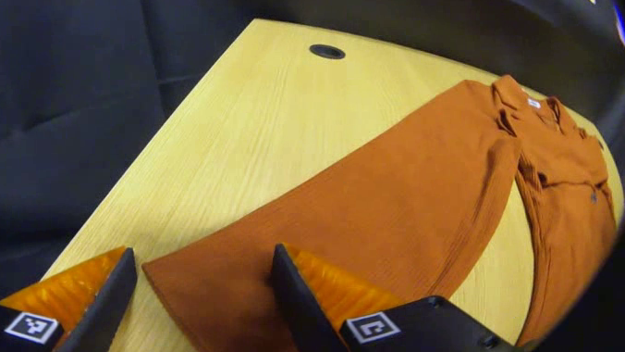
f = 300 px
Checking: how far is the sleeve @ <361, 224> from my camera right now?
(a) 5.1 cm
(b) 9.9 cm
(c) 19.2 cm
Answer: c
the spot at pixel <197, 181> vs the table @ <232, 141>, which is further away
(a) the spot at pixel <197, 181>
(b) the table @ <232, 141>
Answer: b
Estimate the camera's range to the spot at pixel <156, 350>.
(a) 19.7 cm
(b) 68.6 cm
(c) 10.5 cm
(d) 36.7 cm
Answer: c
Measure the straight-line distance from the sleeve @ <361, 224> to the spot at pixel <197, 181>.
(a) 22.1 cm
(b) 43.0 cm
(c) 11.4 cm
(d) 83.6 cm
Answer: c
